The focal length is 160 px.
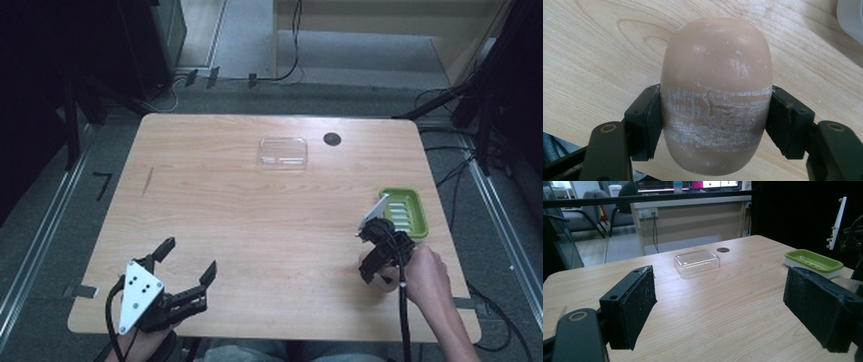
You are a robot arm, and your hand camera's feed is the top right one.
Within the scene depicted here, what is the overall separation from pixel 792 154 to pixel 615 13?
0.139m

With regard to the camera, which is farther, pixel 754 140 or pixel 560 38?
pixel 560 38

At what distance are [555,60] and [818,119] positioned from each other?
0.225m

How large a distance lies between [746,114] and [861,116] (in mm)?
133

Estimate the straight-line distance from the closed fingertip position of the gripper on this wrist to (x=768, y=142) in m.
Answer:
0.080

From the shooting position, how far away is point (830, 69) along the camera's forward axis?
12.7cm

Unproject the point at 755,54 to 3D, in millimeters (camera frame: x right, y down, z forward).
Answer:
(23, -15, 70)

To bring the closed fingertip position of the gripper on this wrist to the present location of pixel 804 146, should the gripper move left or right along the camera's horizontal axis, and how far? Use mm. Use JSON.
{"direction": "right", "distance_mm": 37}

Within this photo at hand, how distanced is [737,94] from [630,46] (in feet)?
0.310

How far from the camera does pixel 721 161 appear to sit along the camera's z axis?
0.081 m

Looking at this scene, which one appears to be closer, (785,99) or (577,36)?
(785,99)

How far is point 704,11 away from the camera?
11.4cm

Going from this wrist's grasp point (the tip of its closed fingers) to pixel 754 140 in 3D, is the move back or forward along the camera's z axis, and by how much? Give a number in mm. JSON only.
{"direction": "back", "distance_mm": 29}

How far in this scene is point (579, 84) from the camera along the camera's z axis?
5.36 inches

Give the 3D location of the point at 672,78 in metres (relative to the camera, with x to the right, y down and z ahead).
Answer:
(-0.013, -0.005, 0.072)

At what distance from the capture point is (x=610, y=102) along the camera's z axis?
0.142 m

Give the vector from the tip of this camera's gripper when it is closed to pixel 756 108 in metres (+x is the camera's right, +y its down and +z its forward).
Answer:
(0.016, 0.002, -0.035)

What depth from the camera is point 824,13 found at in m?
0.113

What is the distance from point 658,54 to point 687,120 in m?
0.069

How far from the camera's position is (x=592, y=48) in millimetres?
125

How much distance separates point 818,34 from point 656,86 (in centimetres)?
11.9

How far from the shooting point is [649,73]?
0.131m

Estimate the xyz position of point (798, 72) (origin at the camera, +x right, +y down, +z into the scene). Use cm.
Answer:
(7.6, -1.4, 12.9)

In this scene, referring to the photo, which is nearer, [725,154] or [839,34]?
[725,154]

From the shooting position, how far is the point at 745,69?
2.72 inches
